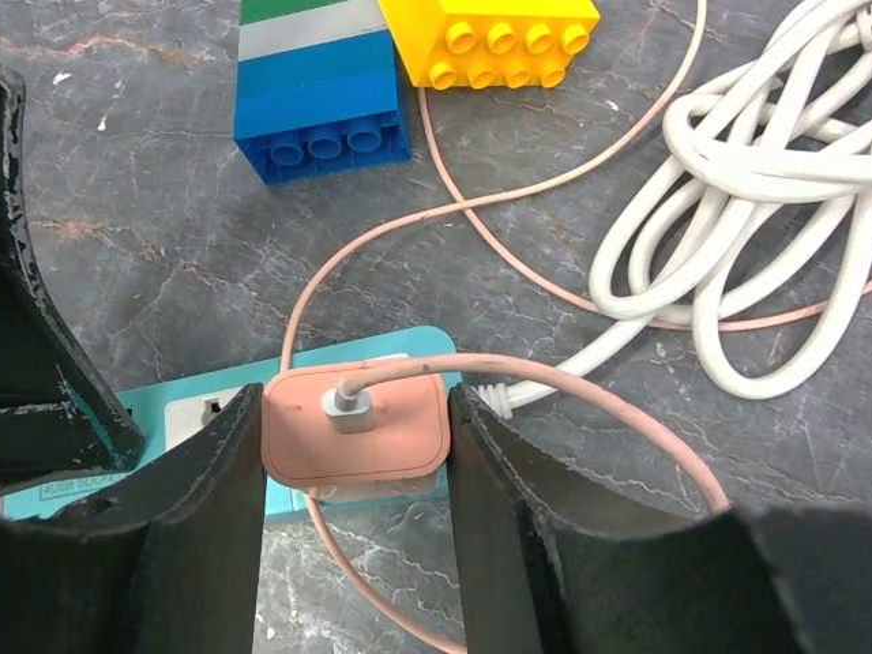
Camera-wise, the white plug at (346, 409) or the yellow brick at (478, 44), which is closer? the white plug
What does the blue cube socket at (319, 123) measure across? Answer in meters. about 0.065 m
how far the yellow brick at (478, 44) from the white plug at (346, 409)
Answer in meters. about 0.146 m
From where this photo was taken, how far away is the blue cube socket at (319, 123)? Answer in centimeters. about 21.7 cm
